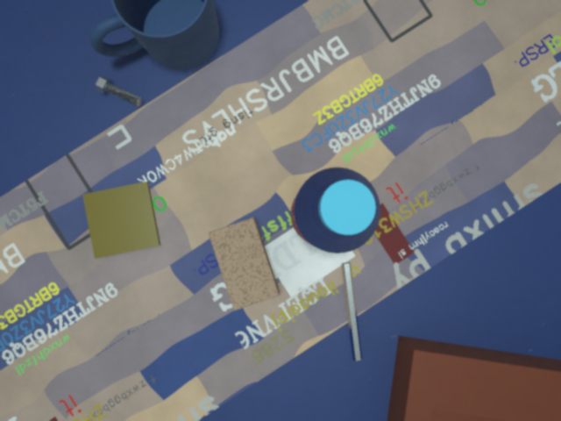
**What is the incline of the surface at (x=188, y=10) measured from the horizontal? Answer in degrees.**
0

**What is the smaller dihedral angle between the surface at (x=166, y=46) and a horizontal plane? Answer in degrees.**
89

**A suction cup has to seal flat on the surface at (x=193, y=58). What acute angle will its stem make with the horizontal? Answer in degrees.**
2

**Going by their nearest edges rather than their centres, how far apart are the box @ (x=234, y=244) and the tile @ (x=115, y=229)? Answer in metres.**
0.047

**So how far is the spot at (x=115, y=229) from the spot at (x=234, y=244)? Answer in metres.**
0.108

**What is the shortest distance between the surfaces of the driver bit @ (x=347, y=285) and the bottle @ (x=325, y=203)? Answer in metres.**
0.018

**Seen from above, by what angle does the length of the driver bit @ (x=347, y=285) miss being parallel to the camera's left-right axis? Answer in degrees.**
83

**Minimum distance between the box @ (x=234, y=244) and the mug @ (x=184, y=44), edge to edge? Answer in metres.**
0.142

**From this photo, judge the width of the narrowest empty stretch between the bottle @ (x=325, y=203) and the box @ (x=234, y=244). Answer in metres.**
0.029

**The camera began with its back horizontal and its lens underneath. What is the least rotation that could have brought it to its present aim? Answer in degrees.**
2

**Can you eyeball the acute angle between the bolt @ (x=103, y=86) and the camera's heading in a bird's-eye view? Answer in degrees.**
67

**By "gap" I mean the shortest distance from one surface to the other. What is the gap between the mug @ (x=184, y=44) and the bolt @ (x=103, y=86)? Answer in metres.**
0.021

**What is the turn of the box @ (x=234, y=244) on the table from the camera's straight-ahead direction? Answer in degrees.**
22

